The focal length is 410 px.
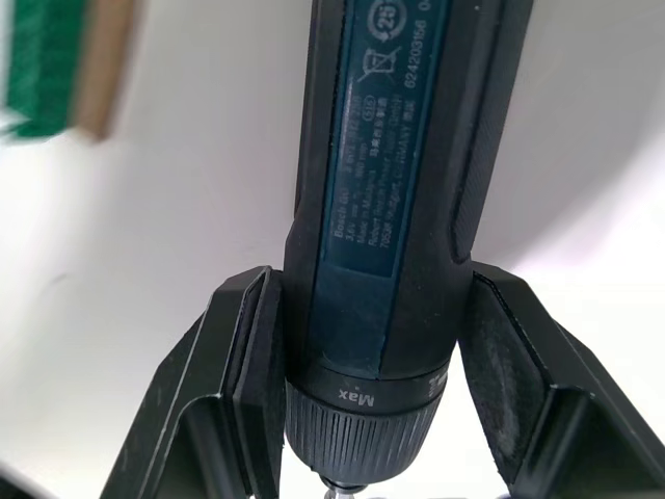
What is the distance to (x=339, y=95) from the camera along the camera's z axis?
0.064m

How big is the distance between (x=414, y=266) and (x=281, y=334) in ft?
0.096

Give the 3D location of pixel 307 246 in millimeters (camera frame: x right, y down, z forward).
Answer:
(-5, 0, 74)

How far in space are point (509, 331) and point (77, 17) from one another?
0.358ft

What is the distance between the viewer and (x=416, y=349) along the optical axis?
0.252ft

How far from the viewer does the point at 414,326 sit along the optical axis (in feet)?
0.244

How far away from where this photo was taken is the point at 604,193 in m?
0.090

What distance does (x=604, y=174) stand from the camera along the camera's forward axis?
0.088 metres

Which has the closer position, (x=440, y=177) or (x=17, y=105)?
(x=440, y=177)

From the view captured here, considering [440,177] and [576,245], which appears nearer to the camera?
[440,177]

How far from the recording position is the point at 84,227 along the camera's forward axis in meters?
0.112

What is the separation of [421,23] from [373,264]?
0.123 ft

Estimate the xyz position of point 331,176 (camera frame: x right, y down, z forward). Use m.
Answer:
(0.000, -0.012, 0.067)

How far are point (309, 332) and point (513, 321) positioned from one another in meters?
0.037

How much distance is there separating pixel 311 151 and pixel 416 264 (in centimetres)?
2.6

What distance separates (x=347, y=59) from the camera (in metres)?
0.062

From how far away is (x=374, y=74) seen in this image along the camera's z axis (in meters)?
0.061

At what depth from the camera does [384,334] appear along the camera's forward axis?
0.244ft

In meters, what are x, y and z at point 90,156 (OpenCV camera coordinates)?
(-0.062, -0.023, 0.103)

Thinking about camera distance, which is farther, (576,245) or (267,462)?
(576,245)
